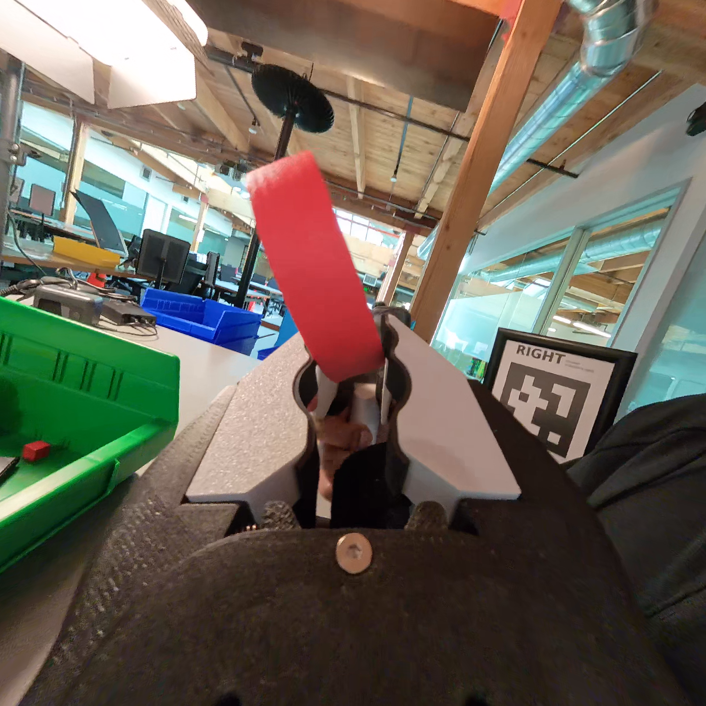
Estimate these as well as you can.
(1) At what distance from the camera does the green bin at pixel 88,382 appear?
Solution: About 10 inches from the camera.
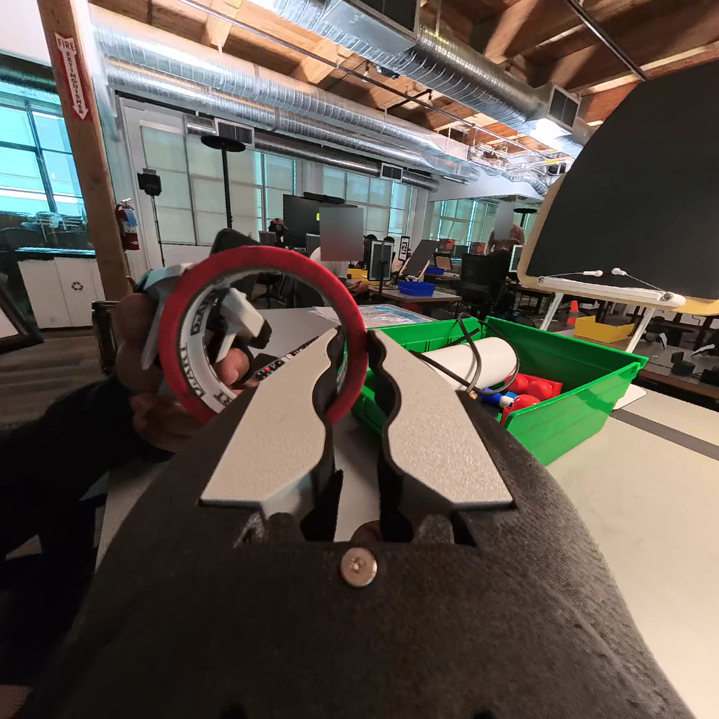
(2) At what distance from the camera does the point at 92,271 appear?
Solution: About 122 inches from the camera.
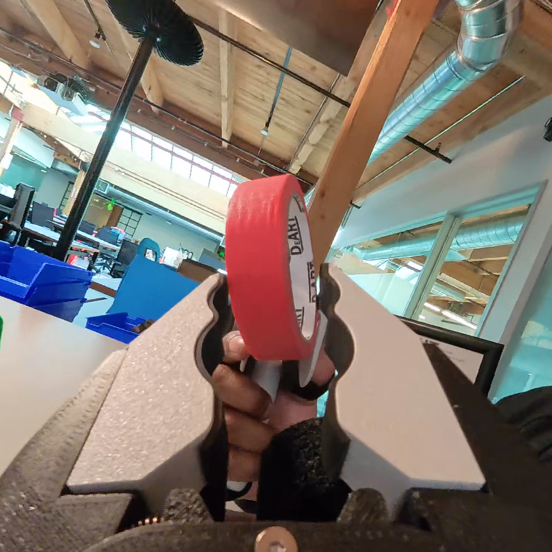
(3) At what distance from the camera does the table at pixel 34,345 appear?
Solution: About 18 inches from the camera.
